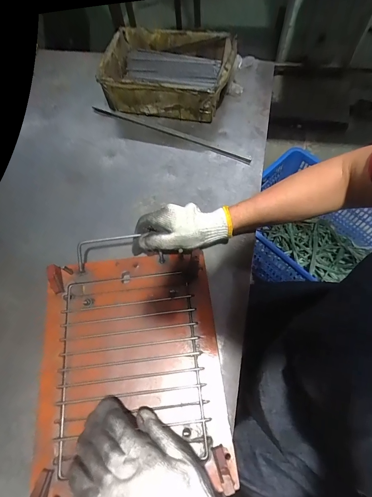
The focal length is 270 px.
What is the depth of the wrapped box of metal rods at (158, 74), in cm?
55.5
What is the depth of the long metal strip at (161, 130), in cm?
54.0
